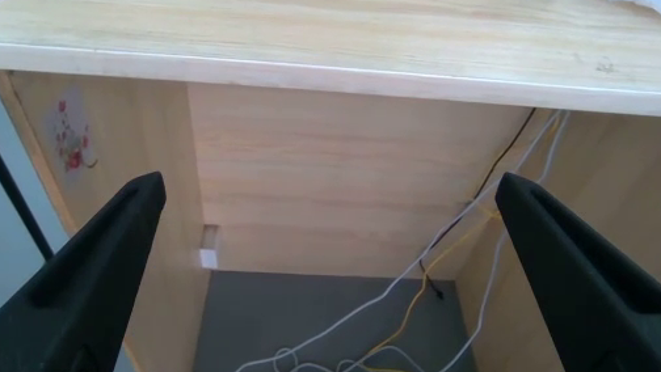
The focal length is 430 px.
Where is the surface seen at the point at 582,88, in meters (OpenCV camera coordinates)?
(0.178, -0.069, 0.319)

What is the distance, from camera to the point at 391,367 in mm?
1143

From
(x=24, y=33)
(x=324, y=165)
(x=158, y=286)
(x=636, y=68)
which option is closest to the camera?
(x=24, y=33)

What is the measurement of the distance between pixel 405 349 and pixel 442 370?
10.7 cm

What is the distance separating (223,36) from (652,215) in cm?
72.1

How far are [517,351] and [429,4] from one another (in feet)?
2.970

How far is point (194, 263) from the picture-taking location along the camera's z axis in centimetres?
101.3

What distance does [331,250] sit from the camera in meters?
1.227

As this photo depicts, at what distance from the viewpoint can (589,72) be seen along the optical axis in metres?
0.335

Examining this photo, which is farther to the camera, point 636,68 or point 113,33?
point 636,68

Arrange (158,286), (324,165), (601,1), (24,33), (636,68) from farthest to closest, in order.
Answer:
(324,165) > (158,286) > (601,1) > (636,68) > (24,33)

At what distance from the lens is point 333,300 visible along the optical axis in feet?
4.067

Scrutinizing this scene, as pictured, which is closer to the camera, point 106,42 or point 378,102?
point 106,42

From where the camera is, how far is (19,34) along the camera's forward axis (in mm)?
278

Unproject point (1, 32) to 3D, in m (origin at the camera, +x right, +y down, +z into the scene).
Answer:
(-0.223, -0.105, 0.278)

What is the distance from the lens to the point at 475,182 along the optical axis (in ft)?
3.502

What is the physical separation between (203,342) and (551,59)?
3.477 feet

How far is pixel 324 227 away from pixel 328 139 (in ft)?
0.958

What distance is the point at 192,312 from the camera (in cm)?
101.2

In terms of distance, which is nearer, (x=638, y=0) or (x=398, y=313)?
(x=638, y=0)

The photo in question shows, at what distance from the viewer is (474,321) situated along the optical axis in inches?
47.51

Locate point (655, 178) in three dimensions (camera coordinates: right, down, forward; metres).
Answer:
(0.504, -0.010, 0.704)

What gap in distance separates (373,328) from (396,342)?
0.074 metres
